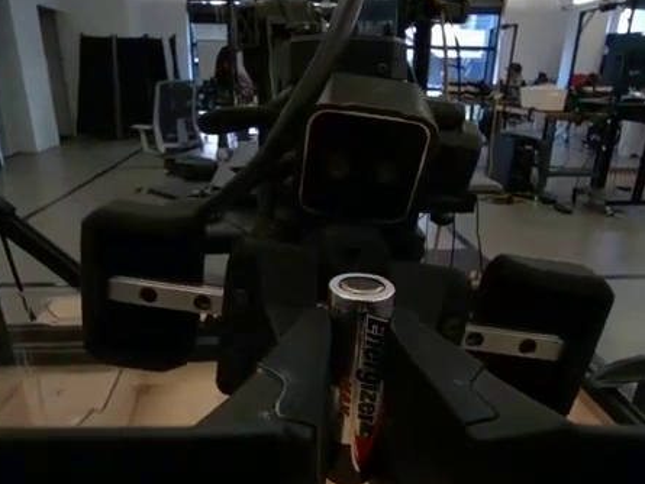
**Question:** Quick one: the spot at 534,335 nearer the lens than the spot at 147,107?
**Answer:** yep

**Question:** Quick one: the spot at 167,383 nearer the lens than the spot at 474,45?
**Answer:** yep

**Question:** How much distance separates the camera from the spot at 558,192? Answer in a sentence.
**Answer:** In camera coordinates, the spot at 558,192 has a depth of 4.87 metres.

